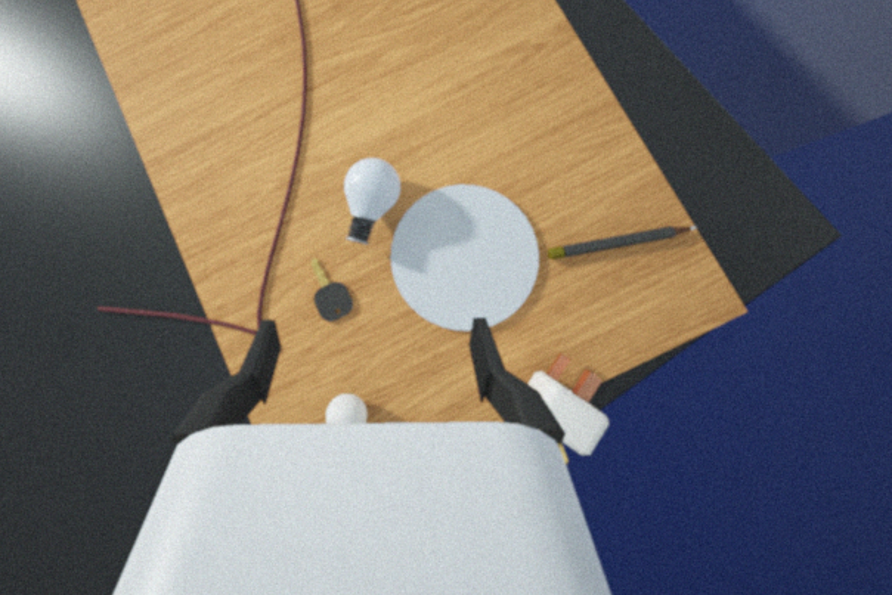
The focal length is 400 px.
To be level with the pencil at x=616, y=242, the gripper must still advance 104 millimetres.
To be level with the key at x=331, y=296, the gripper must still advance 99 millimetres.
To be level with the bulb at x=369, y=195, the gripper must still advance 115 millimetres.
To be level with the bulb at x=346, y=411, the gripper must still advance 35 millimetres.
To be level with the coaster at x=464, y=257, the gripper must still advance 108 millimetres.
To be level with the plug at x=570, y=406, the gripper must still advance 19 millimetres.
